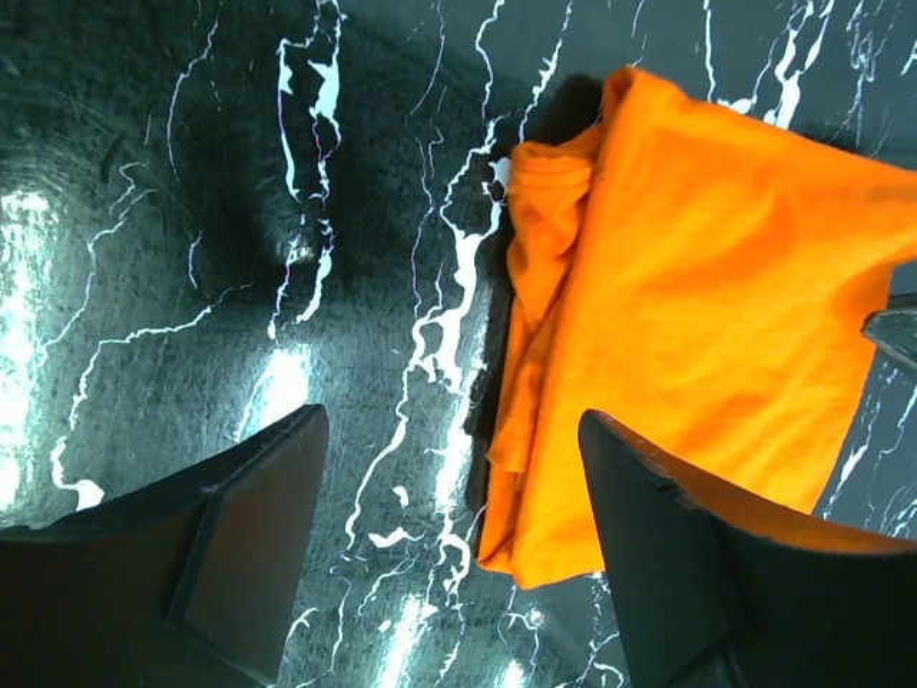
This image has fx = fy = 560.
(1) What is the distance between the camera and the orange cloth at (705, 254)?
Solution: around 8.4 inches
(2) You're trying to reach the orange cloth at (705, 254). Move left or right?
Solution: right
